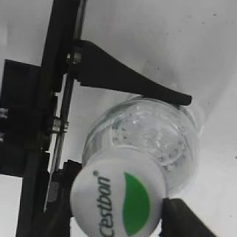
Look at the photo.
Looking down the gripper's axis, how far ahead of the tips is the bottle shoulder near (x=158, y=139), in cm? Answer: approximately 6.0 cm
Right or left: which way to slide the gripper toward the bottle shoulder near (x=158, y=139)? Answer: right
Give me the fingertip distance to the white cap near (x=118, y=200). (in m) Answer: approximately 0.013 m
